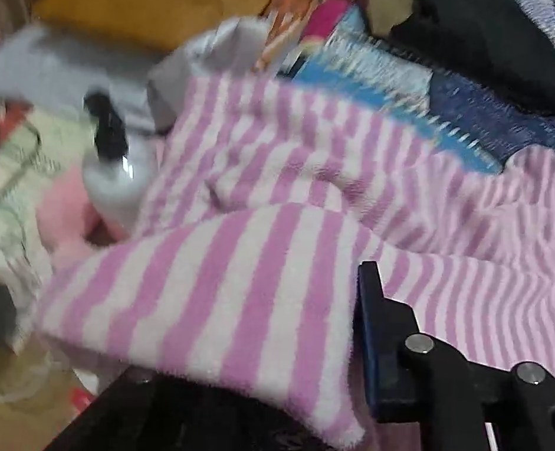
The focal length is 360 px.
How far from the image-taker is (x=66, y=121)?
0.405 metres

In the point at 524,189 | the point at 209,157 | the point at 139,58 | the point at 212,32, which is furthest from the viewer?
the point at 139,58

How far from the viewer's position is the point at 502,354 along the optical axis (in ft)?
0.462

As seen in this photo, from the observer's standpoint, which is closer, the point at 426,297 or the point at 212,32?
the point at 426,297

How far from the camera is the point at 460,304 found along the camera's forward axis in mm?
152

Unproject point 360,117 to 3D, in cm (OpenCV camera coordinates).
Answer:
(4.5, -5.9, 18.9)

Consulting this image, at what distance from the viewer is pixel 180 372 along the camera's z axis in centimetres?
7.4

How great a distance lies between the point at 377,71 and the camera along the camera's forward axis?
0.973ft

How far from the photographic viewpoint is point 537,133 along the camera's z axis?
328 mm

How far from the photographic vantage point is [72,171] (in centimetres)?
34.5

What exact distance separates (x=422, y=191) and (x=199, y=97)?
0.428ft

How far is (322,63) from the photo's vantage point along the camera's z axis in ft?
0.863

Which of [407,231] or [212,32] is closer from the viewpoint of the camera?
[407,231]

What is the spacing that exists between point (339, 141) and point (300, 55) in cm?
12.8

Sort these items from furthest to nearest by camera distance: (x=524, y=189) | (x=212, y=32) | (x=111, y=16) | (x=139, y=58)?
1. (x=139, y=58)
2. (x=111, y=16)
3. (x=212, y=32)
4. (x=524, y=189)

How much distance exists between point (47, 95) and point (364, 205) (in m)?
0.476

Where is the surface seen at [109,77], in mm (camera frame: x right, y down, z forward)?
(-237, -191, 430)

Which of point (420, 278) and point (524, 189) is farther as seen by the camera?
point (524, 189)

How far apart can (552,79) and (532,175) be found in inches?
8.35

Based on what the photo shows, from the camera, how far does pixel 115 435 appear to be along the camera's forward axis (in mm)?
57

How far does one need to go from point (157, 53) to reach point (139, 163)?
195 millimetres

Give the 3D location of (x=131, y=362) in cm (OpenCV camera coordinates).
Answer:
(-3.5, 3.3, 7.7)
